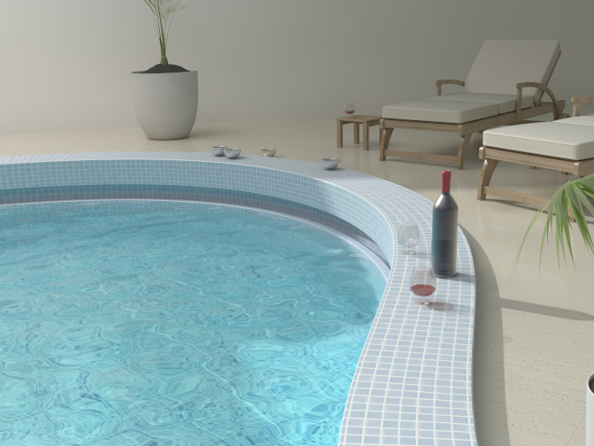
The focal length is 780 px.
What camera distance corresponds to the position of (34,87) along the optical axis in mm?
8322

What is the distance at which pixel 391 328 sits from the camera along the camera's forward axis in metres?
2.71

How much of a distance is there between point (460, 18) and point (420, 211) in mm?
5464

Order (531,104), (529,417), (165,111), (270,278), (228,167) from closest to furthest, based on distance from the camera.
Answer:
(529,417) → (270,278) → (228,167) → (531,104) → (165,111)

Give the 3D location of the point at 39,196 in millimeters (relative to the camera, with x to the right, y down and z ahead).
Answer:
(-2093, -211, 6364)

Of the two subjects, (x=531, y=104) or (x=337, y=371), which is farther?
(x=531, y=104)

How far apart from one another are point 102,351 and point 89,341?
0.15m

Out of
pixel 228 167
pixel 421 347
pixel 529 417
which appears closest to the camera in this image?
pixel 529 417

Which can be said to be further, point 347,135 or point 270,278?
point 347,135

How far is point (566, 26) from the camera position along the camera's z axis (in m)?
9.38

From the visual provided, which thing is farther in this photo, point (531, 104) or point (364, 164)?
point (531, 104)

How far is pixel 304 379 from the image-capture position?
10.2 ft

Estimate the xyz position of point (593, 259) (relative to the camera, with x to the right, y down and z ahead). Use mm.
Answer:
(1380, 171, 3650)

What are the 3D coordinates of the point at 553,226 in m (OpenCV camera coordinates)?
(1.39, 0.02, 4.24)

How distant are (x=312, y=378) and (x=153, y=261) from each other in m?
1.86

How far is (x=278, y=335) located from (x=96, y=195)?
11.0ft

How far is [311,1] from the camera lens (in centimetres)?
870

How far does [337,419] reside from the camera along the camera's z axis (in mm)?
2778

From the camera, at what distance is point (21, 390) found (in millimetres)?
3066

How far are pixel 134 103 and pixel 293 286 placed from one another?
4042mm

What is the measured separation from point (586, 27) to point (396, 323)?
7849mm

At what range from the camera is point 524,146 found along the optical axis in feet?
14.8

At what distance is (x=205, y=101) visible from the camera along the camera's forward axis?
8730 millimetres
